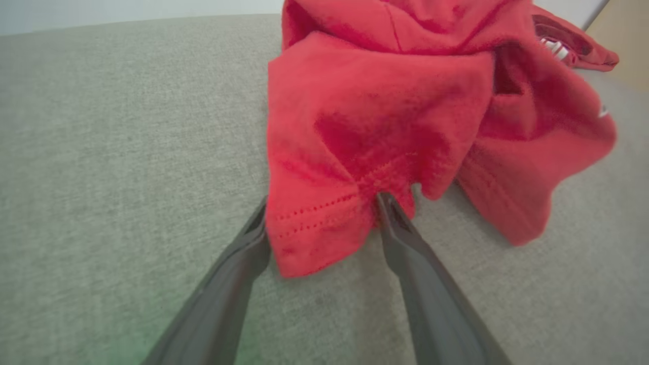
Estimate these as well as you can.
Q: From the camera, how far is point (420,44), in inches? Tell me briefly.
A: Point (420,44) lies at roughly 4 inches from the camera.
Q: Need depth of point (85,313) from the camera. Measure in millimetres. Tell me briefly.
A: Point (85,313) lies at roughly 82 millimetres from the camera.
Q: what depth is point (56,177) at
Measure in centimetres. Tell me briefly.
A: The distance from the camera to point (56,177) is 11 centimetres.
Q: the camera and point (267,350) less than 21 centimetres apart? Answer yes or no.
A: Yes
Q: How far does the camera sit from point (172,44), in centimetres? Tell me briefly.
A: Point (172,44) lies at roughly 19 centimetres from the camera.
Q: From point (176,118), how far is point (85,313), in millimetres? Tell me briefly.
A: The estimated distance from point (85,313) to point (176,118) is 104 millimetres.
